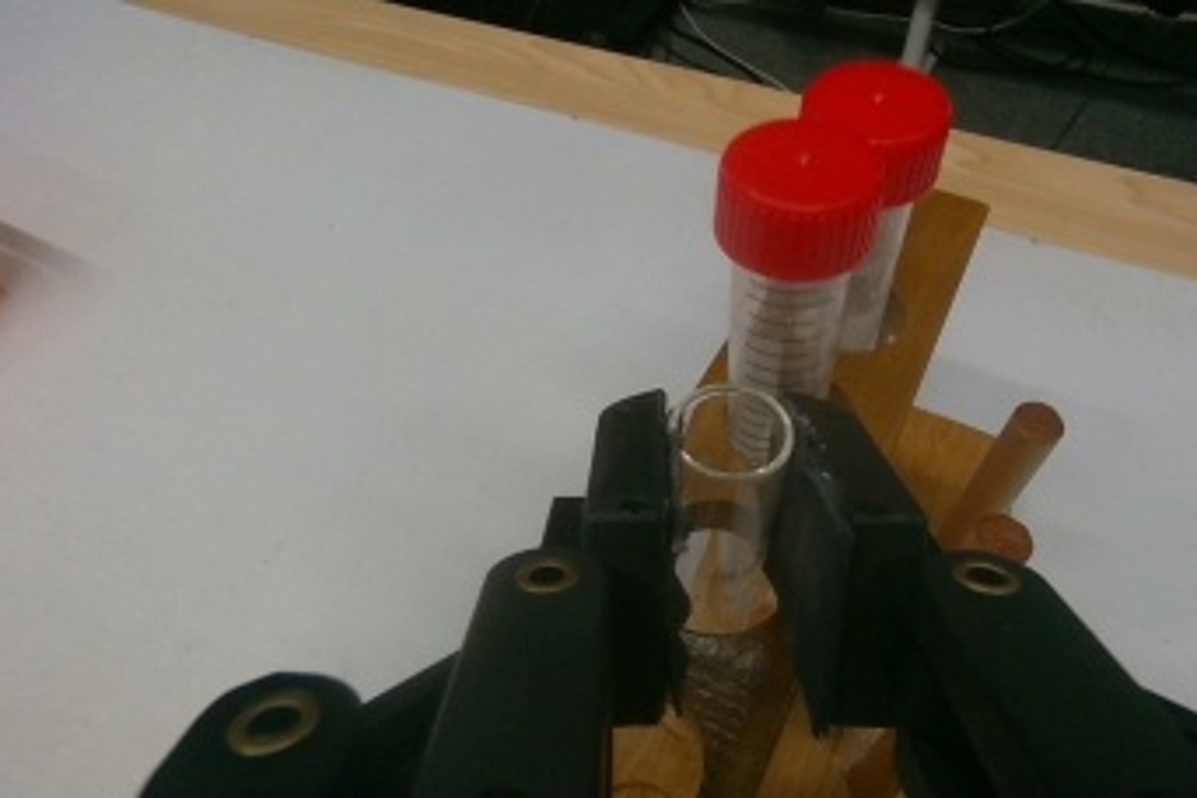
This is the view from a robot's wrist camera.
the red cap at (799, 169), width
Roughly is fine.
approx. 19 millimeters
